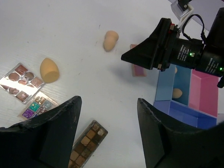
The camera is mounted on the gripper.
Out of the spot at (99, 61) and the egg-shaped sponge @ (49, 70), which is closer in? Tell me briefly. the egg-shaped sponge @ (49, 70)
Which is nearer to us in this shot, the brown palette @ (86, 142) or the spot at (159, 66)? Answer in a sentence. The spot at (159, 66) is closer to the camera.
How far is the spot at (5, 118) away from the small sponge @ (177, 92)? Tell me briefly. Straight line: 0.456 metres.
